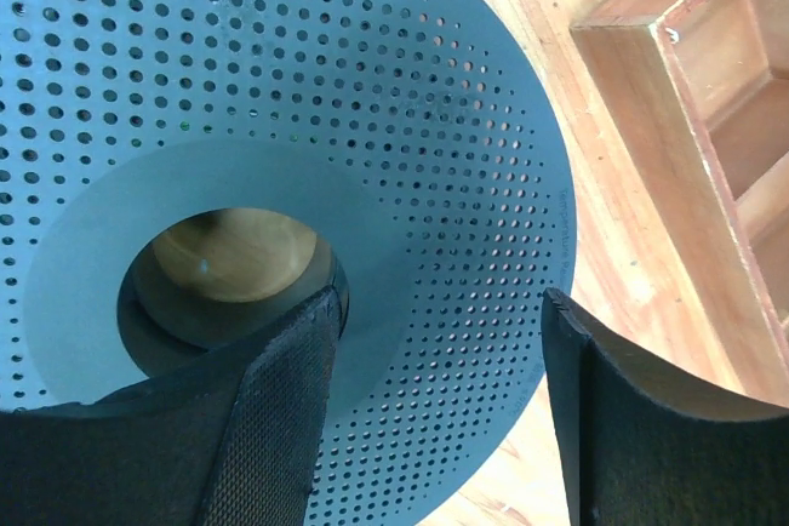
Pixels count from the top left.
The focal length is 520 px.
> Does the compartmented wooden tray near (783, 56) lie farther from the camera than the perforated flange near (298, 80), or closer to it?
farther
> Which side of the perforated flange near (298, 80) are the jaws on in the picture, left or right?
right
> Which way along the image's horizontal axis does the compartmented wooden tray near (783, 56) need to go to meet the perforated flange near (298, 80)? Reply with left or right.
left
